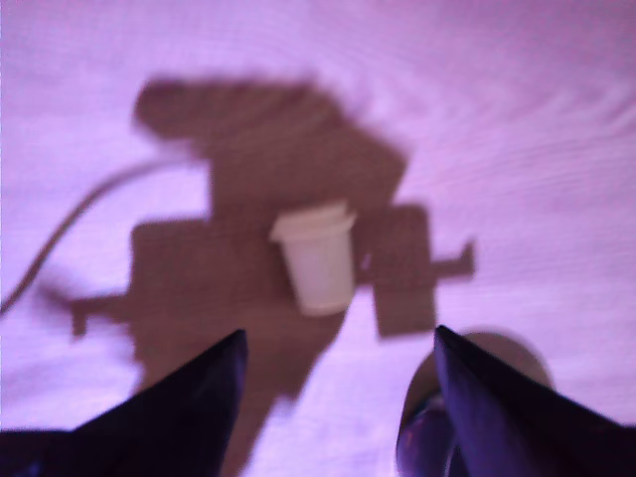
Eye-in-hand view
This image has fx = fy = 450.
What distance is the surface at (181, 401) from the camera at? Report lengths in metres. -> 0.087
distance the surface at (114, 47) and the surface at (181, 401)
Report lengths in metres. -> 0.175
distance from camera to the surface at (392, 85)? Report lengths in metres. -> 0.226
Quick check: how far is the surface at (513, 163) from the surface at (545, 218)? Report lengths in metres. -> 0.034
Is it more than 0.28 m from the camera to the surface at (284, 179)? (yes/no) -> No
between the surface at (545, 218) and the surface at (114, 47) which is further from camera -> surface at (545, 218)
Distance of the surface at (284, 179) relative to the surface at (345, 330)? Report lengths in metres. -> 0.078
